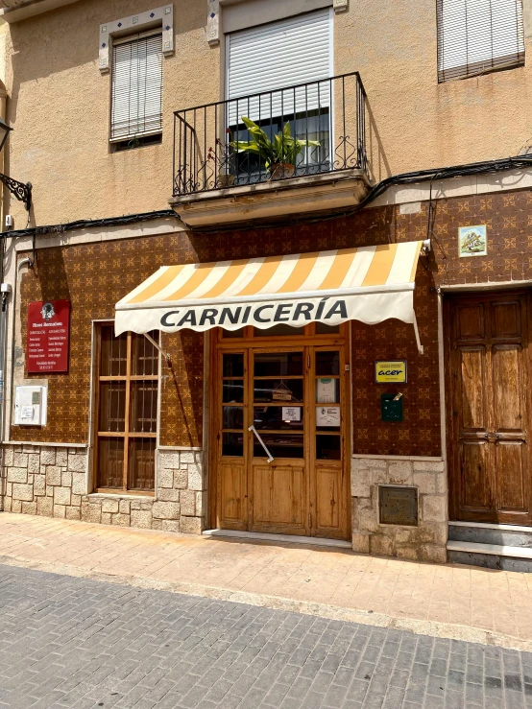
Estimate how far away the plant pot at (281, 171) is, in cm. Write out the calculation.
Edge pixels: (270, 171), (294, 168)
Physical size ≈ 30.6 cm
Size in the image = sqrt((294 - 270)^2 + (171 - 168)^2) = 24 px
Focal length ≈ 520 px
Distance = focal length * physical size / size in the image = 520 * 30.6 / 24 = 663.0 cm
